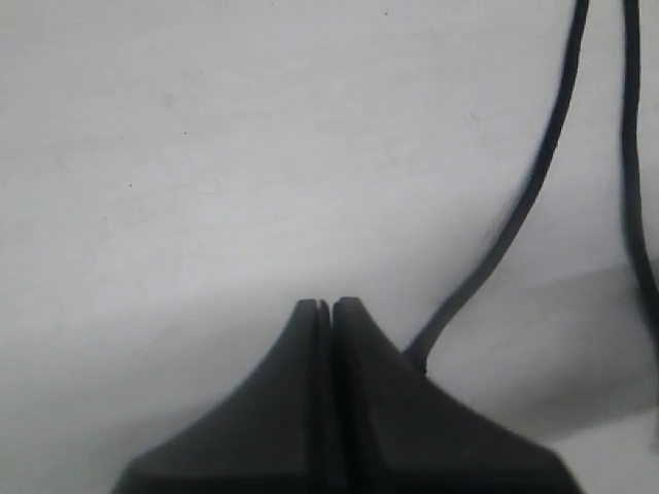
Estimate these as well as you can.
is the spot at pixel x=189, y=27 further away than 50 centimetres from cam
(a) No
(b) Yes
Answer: a
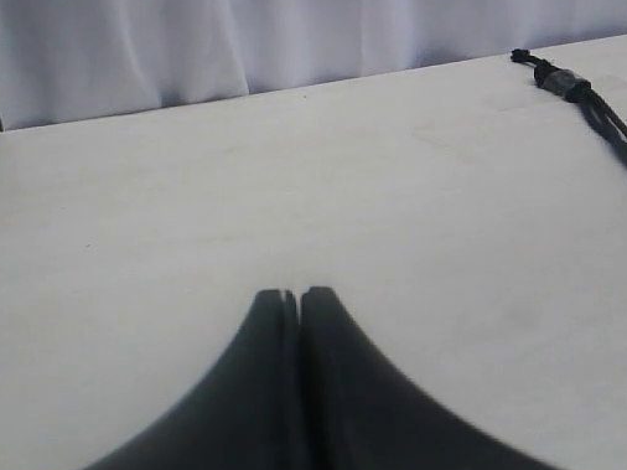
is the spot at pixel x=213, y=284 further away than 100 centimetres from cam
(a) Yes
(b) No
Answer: b
